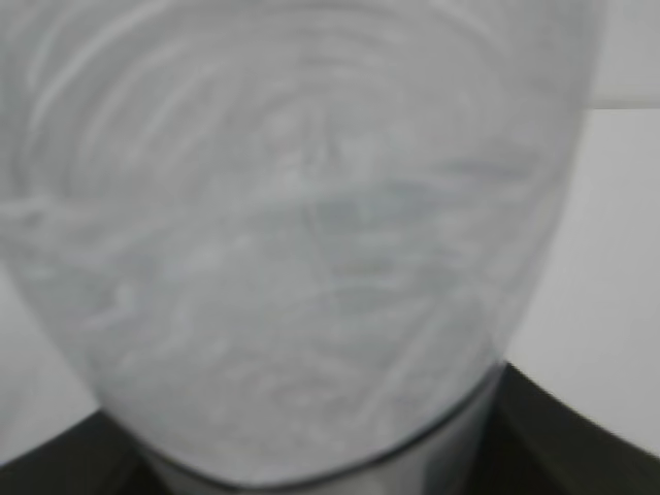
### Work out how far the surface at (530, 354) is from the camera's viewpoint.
about 250 millimeters

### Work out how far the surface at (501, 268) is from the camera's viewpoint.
about 292 millimeters

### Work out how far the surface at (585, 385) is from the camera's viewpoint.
about 237 millimeters

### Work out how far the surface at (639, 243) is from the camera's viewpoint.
about 302 millimeters

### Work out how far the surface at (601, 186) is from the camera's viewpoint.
about 344 millimeters

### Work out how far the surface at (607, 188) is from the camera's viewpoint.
about 342 millimeters

